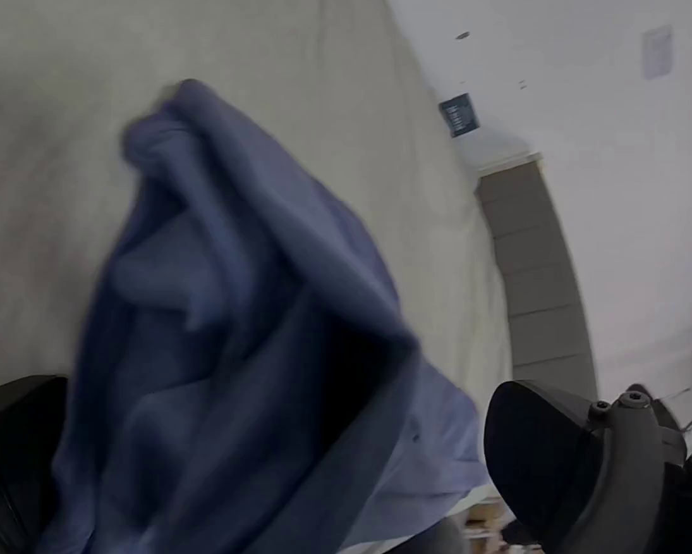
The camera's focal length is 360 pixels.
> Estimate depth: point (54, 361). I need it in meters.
0.074
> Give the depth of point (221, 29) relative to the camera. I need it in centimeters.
14.9
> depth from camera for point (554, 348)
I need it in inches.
37.7
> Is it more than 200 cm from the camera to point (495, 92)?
No.
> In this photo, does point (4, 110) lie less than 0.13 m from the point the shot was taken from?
Yes.
